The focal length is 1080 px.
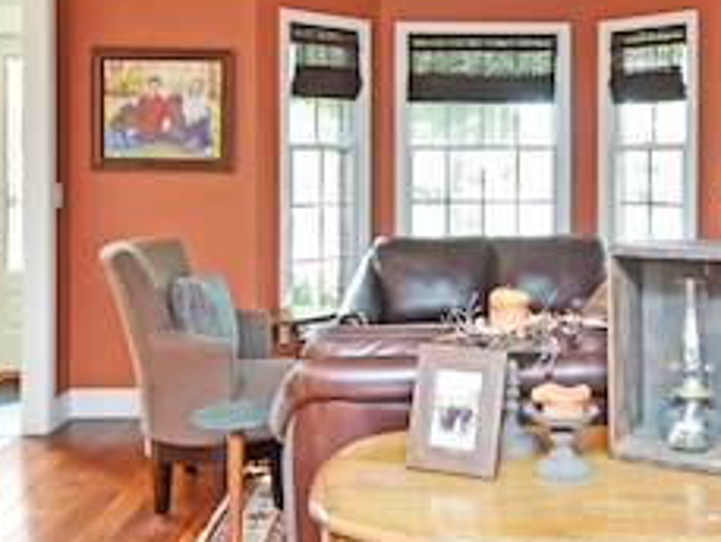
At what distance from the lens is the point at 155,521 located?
4.03m

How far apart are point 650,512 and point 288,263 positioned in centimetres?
424

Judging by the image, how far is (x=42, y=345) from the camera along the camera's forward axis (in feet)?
17.5

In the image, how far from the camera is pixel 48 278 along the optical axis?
210 inches

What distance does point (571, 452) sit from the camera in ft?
6.51

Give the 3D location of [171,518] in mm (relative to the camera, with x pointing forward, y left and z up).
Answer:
(4073, 678, -897)

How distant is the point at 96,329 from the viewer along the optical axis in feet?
18.5

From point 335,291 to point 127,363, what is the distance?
1218 mm

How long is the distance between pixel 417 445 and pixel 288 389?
0.51 m

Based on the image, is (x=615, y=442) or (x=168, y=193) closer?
(x=615, y=442)

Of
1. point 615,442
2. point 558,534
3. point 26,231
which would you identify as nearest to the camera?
point 558,534

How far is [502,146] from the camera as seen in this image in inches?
246

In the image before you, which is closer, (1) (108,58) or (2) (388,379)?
(2) (388,379)

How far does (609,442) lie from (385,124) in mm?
4371

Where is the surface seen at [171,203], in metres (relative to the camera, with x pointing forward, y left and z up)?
(5.62, 0.95, 0.35)

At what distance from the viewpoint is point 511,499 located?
5.98 ft

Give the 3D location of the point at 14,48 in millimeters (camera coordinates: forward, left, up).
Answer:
(6858, 2121, 1380)

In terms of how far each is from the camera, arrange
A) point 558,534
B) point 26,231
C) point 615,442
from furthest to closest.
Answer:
1. point 26,231
2. point 615,442
3. point 558,534

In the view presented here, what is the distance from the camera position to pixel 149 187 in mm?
5625

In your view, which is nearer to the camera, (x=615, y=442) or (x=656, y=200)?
(x=615, y=442)

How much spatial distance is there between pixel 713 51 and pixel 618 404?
3.99m

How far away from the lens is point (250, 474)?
468 centimetres

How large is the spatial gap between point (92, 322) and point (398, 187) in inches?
72.5
